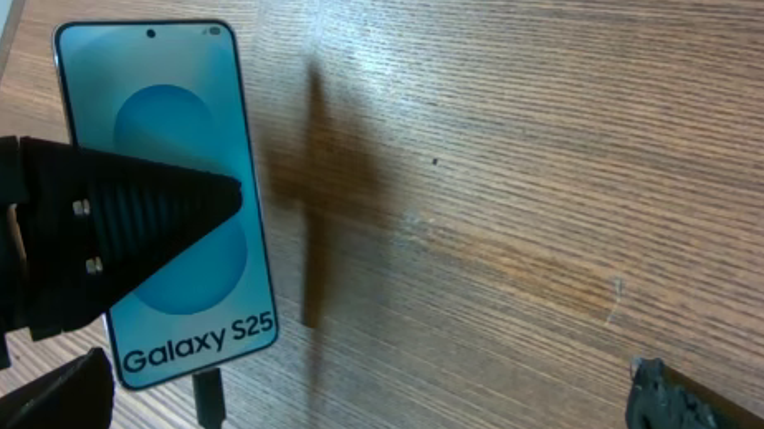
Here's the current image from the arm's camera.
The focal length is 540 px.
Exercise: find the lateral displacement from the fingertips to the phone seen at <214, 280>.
6.5 centimeters to the left
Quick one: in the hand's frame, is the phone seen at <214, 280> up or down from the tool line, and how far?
5.4 centimeters down
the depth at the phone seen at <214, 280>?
21.8 centimeters
